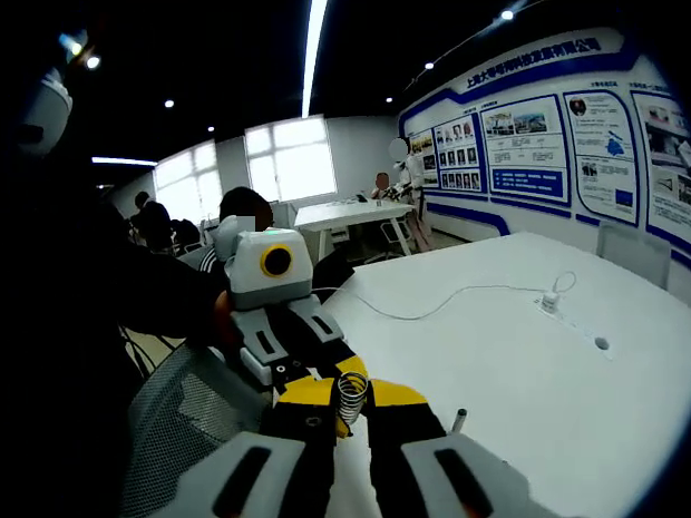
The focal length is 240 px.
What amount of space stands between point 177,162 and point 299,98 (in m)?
2.957

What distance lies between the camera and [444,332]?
1.343ft

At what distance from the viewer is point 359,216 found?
7.203ft

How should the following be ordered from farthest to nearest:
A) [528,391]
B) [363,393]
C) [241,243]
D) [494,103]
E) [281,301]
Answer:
[494,103], [528,391], [281,301], [241,243], [363,393]

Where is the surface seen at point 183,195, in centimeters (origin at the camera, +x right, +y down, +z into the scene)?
(-352.8, -142.1, 410.2)

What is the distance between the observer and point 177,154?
3.848m

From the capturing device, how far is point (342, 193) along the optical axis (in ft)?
15.236

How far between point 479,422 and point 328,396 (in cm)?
27.0

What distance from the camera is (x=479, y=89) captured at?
1.965m

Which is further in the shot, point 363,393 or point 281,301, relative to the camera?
point 281,301

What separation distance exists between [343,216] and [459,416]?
208.1 cm

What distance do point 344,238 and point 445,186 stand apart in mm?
2052

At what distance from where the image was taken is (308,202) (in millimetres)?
4598

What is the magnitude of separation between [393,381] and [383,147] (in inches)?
194.37

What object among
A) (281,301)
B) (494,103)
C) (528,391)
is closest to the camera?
(281,301)

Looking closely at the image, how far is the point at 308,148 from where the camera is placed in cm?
431.3

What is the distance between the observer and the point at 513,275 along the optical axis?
561 millimetres

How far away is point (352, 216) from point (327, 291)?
1.630 meters

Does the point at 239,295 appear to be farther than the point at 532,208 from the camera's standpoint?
No

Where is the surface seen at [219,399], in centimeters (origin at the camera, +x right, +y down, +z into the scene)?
(-17.5, 18.8, 24.4)

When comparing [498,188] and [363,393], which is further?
[498,188]

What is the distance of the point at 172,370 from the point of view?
202 millimetres

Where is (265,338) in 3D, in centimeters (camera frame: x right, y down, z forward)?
(-6.0, 5.9, 16.3)
